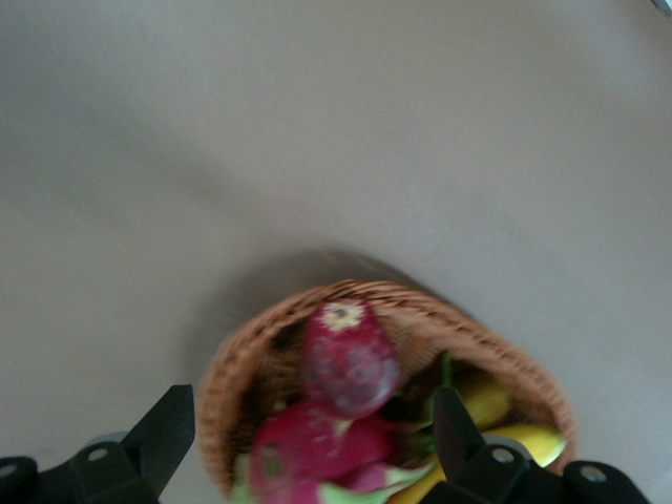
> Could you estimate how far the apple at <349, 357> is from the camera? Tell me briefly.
Roughly 10 inches.
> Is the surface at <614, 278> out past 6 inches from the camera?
yes
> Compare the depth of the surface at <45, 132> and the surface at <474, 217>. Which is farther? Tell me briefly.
The surface at <474, 217>, I'd say.
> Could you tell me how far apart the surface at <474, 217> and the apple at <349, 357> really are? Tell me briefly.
Best guess: 7 inches.
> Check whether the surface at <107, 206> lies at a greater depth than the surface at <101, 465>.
yes
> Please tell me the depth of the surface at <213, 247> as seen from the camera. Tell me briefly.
That's 13 inches.
